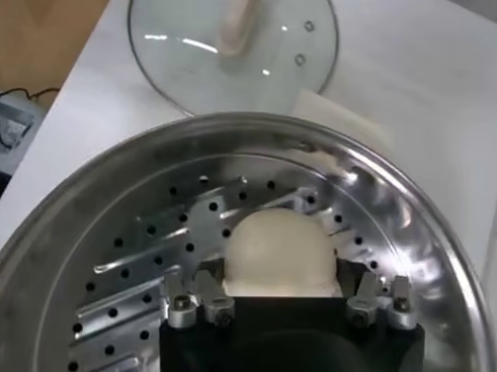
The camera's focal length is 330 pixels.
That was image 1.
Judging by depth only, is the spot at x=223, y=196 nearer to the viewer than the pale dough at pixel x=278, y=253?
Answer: no
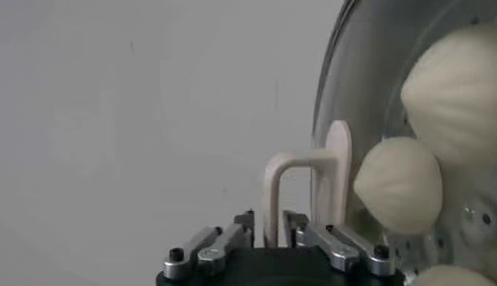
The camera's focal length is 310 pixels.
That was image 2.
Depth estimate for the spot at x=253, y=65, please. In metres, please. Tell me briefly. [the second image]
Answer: Looks like 0.471m.
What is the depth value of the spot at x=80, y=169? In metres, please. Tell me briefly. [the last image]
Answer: Close to 0.492m.
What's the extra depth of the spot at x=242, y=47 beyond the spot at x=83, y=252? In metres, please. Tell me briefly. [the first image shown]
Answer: 0.191m behind.
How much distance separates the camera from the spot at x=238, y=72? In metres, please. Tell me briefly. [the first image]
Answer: Estimated at 0.439m.
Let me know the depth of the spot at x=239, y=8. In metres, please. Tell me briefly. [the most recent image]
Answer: The camera is 0.455m from the spot at x=239, y=8.
